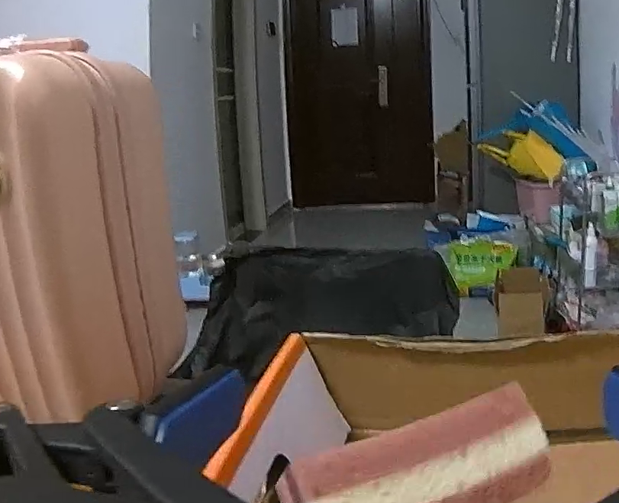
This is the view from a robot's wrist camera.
The z-distance from the camera to the spot at pixel <265, 229> is 4.07m.
The z-distance from the camera to the spot at pixel <44, 111> is 0.25m.
The z-distance from the camera to the spot at pixel <578, 157> is 1.99m.
The z-distance from the camera to the spot at pixel <514, 40> is 2.52m.
The z-distance from the camera to the spot at pixel <65, 374> is 0.28m.
